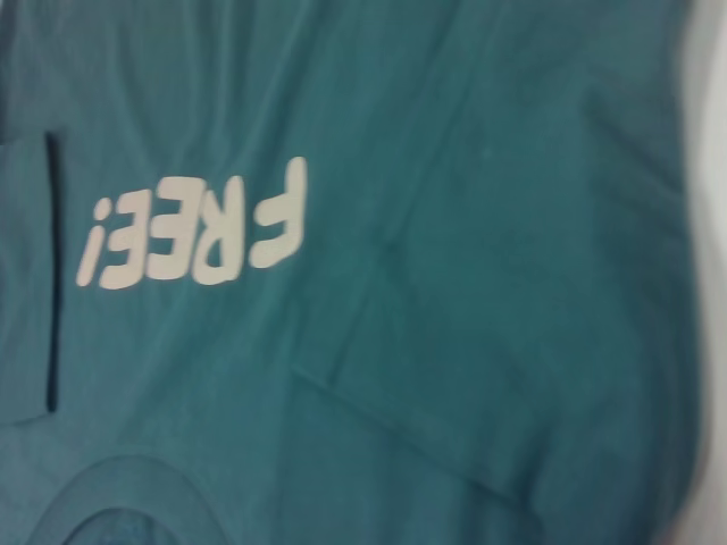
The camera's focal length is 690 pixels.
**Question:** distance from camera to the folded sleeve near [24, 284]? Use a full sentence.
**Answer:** In camera coordinates, the folded sleeve near [24, 284] has a depth of 42.5 centimeters.

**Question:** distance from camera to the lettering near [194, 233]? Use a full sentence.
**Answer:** In camera coordinates, the lettering near [194, 233] has a depth of 34.3 centimeters.

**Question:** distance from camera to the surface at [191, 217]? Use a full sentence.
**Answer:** In camera coordinates, the surface at [191, 217] has a depth of 34.7 centimeters.

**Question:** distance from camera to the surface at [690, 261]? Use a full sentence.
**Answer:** In camera coordinates, the surface at [690, 261] has a depth of 20.7 centimeters.

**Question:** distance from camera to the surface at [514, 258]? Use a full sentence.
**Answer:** In camera coordinates, the surface at [514, 258] has a depth of 23.2 centimeters.

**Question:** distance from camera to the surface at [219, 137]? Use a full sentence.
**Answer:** In camera coordinates, the surface at [219, 137] has a depth of 35.0 centimeters.

